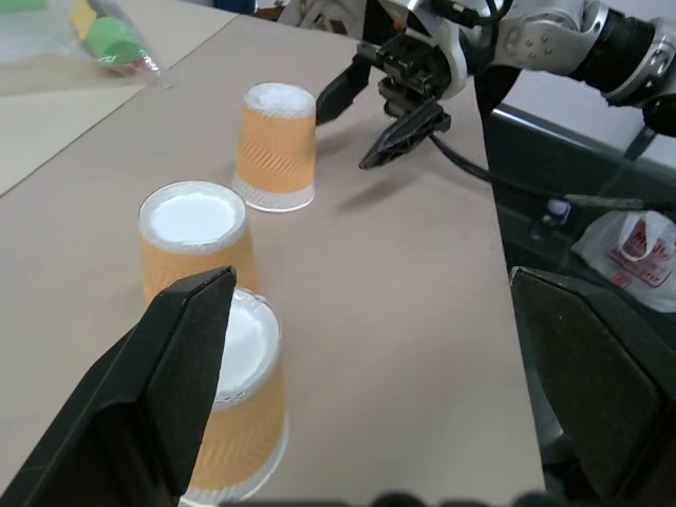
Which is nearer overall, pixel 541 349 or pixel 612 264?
pixel 541 349

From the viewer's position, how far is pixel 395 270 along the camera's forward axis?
1.056 feet

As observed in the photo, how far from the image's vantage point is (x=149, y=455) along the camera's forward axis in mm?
63

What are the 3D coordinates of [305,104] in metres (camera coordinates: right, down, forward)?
(-0.023, -0.113, 0.309)

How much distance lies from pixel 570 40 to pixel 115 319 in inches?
15.77

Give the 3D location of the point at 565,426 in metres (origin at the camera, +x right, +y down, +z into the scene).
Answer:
(0.045, 0.034, 0.082)

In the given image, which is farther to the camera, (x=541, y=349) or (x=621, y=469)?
(x=541, y=349)

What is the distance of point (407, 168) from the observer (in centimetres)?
42.7

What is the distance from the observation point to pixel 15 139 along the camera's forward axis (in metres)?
0.36

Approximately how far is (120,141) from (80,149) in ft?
0.11

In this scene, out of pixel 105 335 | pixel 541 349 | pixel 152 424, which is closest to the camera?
pixel 152 424

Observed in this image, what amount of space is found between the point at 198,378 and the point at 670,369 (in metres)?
0.08

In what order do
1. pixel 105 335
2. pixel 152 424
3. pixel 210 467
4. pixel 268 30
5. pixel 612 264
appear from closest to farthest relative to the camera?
pixel 152 424, pixel 210 467, pixel 105 335, pixel 268 30, pixel 612 264

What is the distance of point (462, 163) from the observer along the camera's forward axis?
0.44 meters

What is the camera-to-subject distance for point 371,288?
0.30 m

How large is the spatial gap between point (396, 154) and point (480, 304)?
0.14 metres

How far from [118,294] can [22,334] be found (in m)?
0.06

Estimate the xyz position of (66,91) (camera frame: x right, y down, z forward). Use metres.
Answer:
(-0.286, -0.174, 0.434)

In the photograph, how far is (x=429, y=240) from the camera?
13.92 inches

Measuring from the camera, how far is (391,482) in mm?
213

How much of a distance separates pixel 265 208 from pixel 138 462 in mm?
296

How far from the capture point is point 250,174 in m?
0.33

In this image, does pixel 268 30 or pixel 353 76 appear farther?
pixel 268 30
